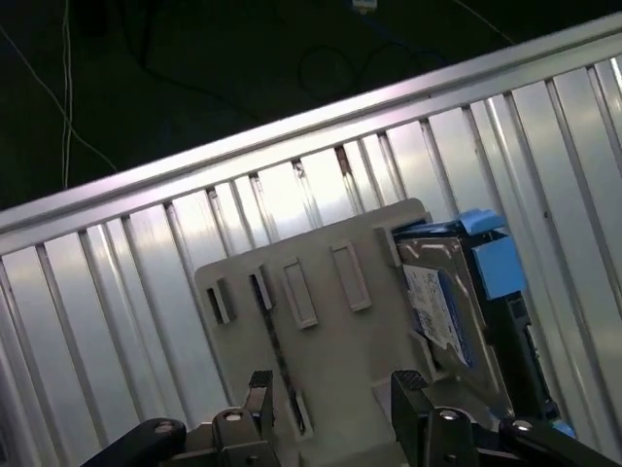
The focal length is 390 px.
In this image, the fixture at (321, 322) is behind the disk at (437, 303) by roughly 9 cm.
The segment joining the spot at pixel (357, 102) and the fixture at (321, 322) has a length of 19 cm.
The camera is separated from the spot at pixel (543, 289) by 34 cm.
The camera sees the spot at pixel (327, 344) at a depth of 33 cm.
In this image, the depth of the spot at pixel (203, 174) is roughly 34 cm.
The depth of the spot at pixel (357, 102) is 34 cm.
